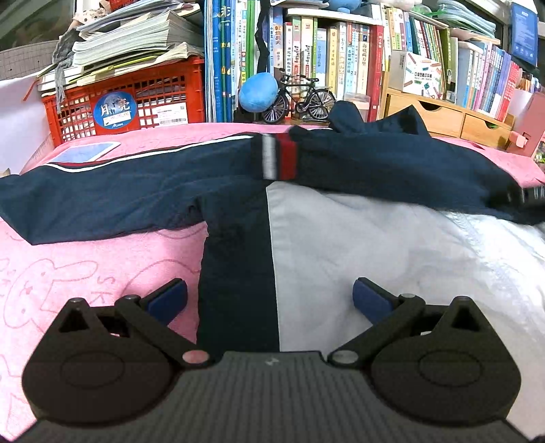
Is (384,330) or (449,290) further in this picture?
(449,290)

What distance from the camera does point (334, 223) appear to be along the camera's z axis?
0.610ft

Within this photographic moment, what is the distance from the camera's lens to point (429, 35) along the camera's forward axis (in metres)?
0.399

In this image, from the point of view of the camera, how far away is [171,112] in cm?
40.8

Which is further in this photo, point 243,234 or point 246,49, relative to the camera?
point 246,49

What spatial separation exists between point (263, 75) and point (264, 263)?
1.203ft

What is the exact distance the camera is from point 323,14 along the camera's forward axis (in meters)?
0.360

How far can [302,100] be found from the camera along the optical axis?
1.522 ft

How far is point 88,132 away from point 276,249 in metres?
0.488

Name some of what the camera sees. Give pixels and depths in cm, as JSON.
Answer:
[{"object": "pink-covered counter", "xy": [85, 266], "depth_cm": 15.6}, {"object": "jacket", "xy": [306, 238], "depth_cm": 17.2}]

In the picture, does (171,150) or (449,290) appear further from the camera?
(171,150)

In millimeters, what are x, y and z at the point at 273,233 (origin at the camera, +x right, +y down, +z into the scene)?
(1, 8, 177)

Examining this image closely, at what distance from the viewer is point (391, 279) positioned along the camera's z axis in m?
0.141

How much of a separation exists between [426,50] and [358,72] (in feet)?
0.720

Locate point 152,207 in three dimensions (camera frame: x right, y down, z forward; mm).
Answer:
(-96, -12, 189)

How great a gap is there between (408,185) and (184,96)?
1.265ft

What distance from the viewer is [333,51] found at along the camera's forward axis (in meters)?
0.424

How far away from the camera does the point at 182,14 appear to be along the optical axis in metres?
0.305
